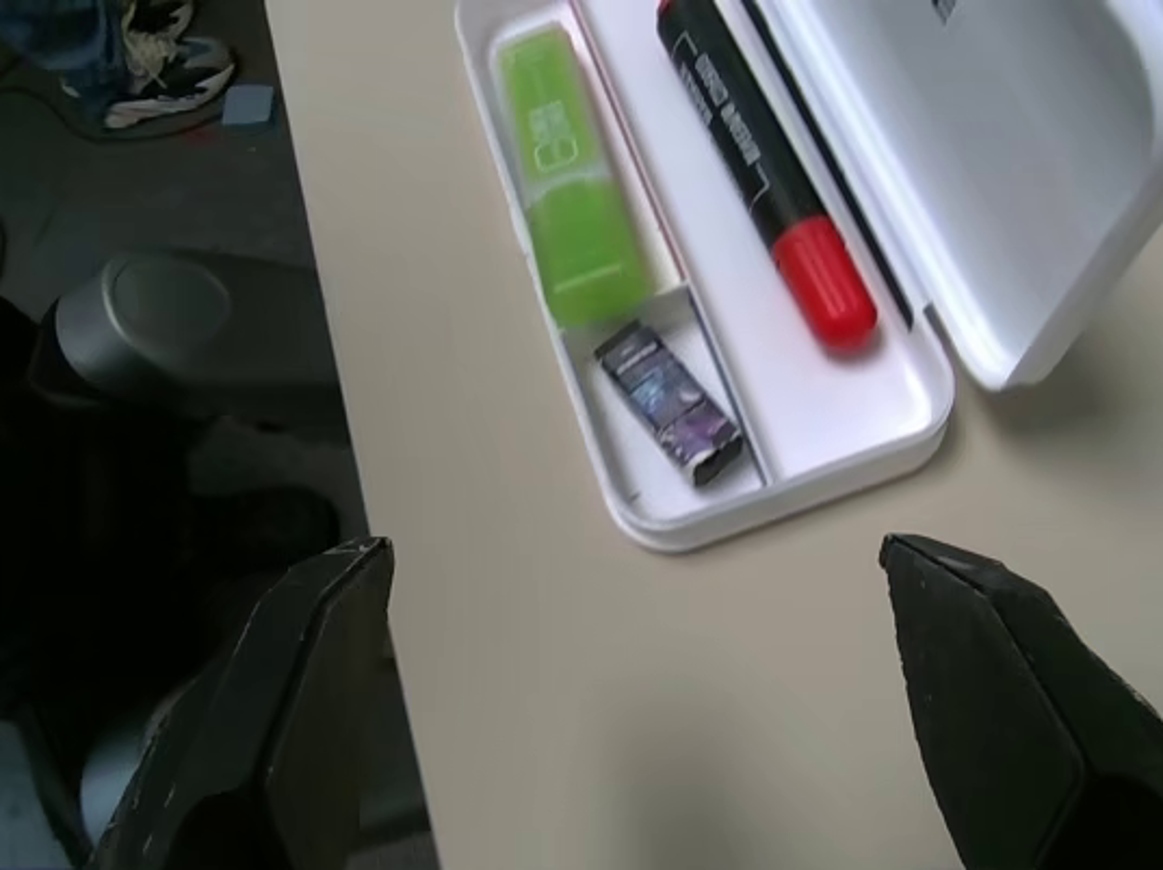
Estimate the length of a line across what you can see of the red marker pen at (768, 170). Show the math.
True span ≈ 1.6 cm
Endpoints: (740, 186), (795, 157)
Apparent span = √((795 − 740)² + (186 − 157)²) = 62 px
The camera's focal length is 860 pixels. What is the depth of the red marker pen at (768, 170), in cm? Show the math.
Distance from the camera = focal length × true span ÷ apparent span = 860 × 1.6 ÷ 62 = 22.2 cm
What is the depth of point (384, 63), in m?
0.288
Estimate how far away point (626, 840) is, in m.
0.193
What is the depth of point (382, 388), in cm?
24.8
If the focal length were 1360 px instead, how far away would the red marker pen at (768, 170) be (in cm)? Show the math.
Distance from the camera = focal length × true span ÷ apparent span = 1360 × 1.6 ÷ 62 = 35.1 cm
